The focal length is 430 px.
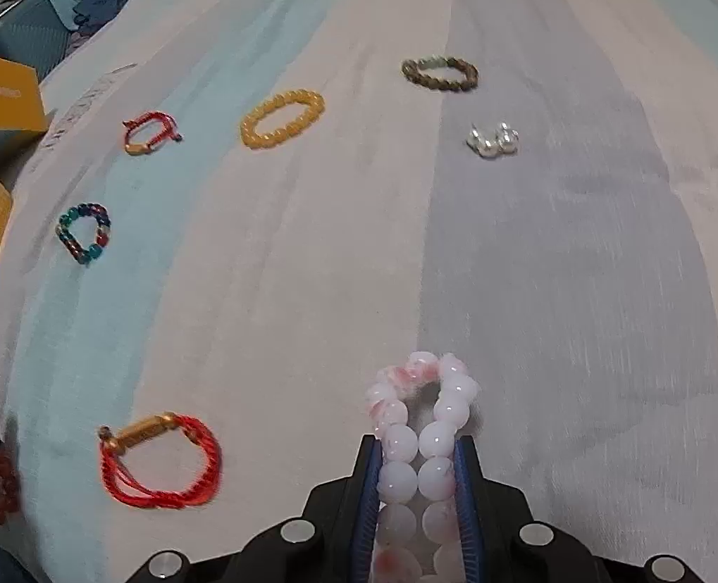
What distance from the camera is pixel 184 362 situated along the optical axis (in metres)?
0.208

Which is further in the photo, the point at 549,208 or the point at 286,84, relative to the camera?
the point at 286,84

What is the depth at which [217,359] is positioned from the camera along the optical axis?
0.204 meters

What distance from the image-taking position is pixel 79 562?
16.7 centimetres

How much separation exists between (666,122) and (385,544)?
31.3 cm

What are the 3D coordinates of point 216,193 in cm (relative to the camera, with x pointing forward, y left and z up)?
(27.3, 9.5, 6.6)

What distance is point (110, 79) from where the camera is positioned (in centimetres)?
54.7

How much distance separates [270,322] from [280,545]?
0.146m

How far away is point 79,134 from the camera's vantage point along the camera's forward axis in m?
0.434

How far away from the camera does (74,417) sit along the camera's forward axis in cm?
20.9

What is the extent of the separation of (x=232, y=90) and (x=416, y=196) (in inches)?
9.75

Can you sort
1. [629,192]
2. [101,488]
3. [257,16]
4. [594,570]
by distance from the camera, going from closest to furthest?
[594,570] → [101,488] → [629,192] → [257,16]

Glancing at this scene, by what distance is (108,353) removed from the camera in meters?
0.226

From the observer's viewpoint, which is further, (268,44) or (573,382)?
(268,44)

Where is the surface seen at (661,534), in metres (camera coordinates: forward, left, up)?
(0.117, -0.115, -0.092)

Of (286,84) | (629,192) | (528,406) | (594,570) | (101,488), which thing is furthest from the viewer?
(286,84)

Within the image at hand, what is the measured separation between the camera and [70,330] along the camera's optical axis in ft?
0.808

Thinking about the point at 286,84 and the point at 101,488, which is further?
the point at 286,84

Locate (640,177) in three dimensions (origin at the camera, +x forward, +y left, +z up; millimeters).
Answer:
(210, -161, 73)

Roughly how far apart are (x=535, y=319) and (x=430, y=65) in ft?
0.781

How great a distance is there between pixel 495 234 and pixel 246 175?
0.544 ft

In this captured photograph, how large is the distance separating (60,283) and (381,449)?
29.1cm

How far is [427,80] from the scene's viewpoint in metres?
0.291
